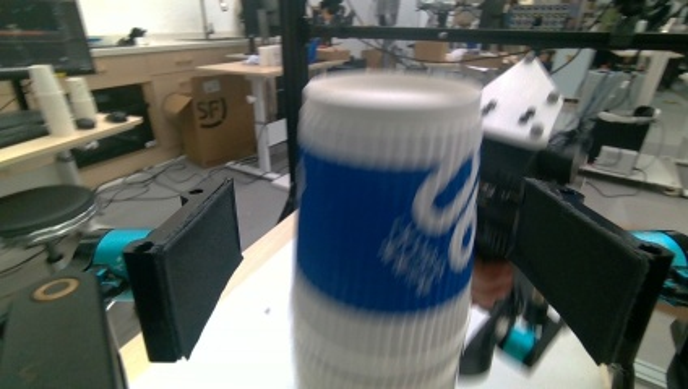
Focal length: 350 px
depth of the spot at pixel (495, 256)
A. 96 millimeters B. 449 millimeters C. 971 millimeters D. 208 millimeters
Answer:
D
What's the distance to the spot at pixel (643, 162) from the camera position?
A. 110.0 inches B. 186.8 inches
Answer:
A
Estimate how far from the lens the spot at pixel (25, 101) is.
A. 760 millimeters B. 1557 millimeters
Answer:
B
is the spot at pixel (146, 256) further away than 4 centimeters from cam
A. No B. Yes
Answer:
B
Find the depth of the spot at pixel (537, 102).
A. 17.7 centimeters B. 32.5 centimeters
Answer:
A
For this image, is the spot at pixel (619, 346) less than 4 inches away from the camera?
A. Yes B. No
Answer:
A
